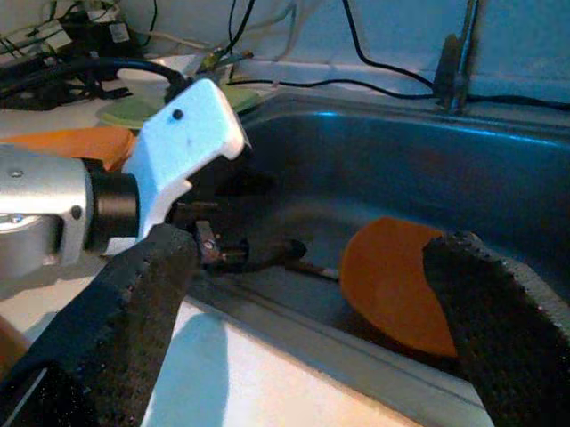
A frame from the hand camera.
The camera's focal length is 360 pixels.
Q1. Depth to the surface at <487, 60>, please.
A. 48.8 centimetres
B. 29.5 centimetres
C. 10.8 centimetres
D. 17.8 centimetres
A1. A. 48.8 centimetres

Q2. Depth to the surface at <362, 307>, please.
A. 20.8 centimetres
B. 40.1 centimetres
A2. B. 40.1 centimetres

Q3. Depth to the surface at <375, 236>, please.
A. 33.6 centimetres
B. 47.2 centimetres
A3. B. 47.2 centimetres

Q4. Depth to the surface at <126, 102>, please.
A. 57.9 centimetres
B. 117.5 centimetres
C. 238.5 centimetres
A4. A. 57.9 centimetres

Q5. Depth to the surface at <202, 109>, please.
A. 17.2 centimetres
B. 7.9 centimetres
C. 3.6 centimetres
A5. A. 17.2 centimetres

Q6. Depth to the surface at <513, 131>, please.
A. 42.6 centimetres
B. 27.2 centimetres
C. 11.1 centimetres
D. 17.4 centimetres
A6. A. 42.6 centimetres

